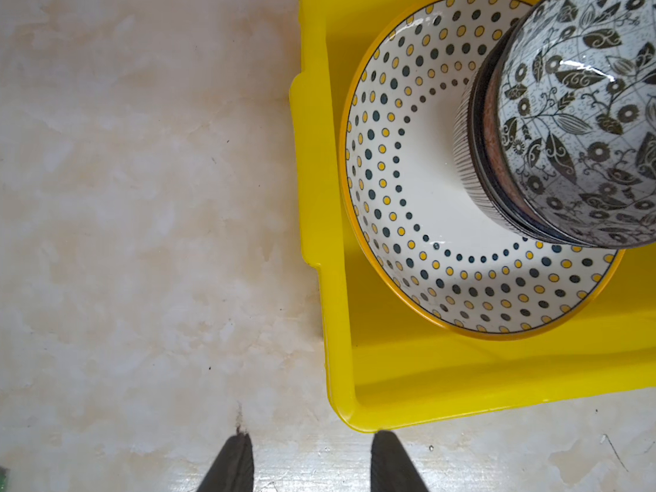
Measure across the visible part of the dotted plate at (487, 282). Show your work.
Real size ≈ 19.5 cm
Opposite edges: (406, 17), (521, 337)
Apparent size = √((521 - 406)² + (337 - 17)²) = 340 px
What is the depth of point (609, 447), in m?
0.32
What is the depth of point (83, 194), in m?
0.27
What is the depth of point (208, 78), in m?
0.28
